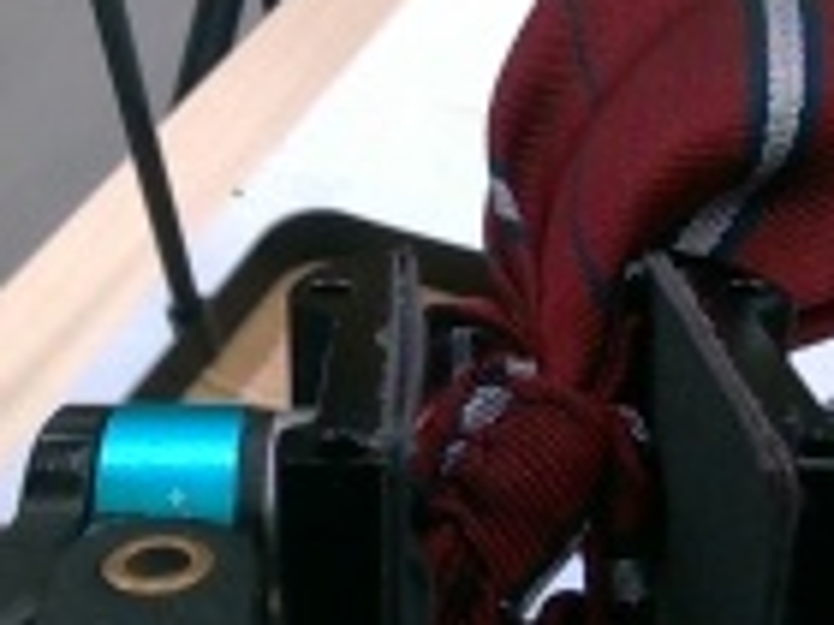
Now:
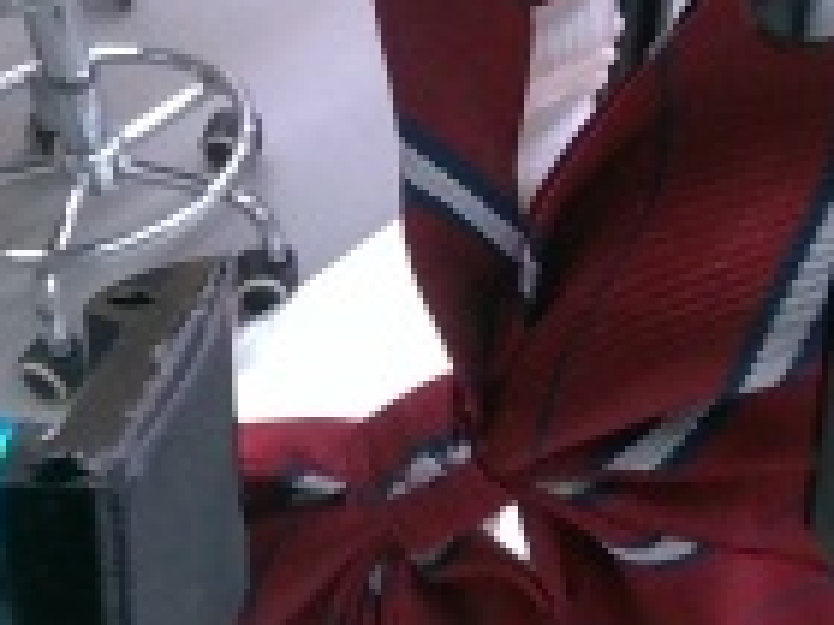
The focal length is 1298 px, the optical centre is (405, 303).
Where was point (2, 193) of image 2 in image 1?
out of view
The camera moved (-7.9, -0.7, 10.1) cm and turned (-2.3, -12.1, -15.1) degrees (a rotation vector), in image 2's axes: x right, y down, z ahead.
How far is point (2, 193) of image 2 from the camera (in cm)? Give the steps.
Match in image 1: out of view, so can't triangulate
Estimated depth ≈ 134.9 cm
